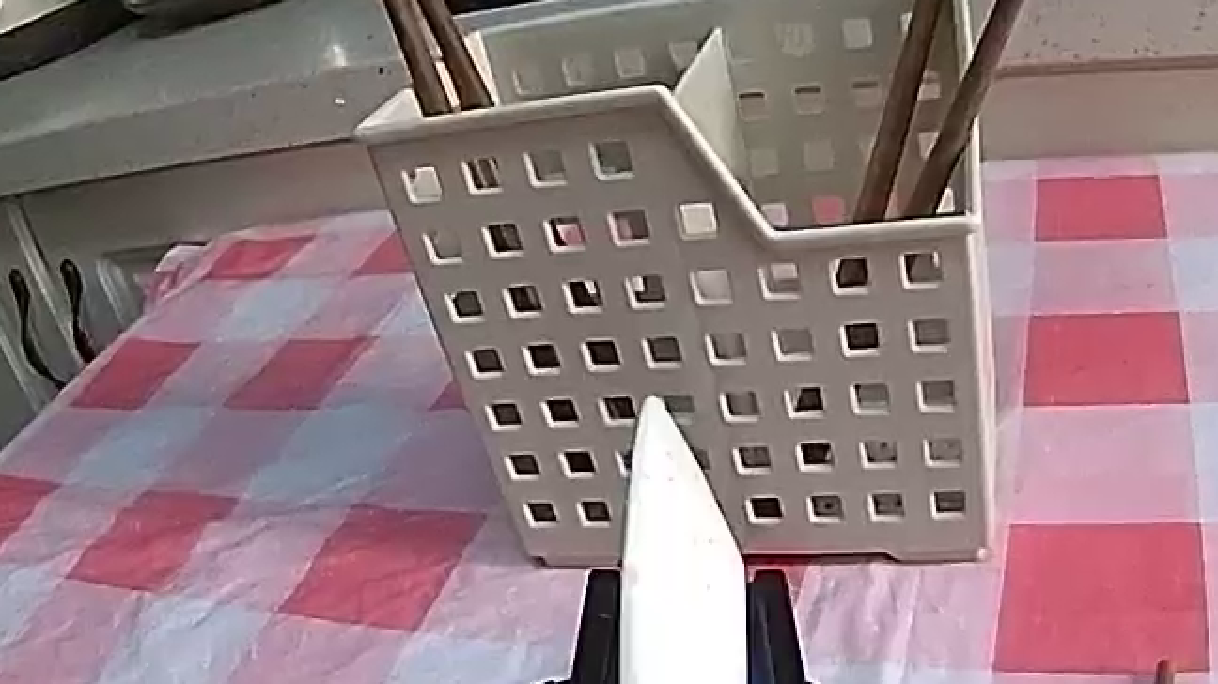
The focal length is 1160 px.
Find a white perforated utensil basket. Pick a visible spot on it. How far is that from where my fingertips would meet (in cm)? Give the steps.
Where the fingertips would meet: pixel (689, 650), depth ≈ 12.9 cm
White perforated utensil basket: pixel (694, 329), depth ≈ 29.0 cm
Forward = object depth - fingertip depth = 29.0 - 12.9 = 16.1 cm
Right of the fingertips ≈ 0.3 cm
Down from the fingertips ≈ -3.7 cm
Distance = √(forward² + right² + down²) = √(16.1² + 0.3² + (-3.7)²) = 16.5 cm
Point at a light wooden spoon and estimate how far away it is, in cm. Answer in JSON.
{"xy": [683, 666], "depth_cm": 9.9}
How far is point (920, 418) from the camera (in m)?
0.290
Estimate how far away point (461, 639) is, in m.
0.332
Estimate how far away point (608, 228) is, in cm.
28.0
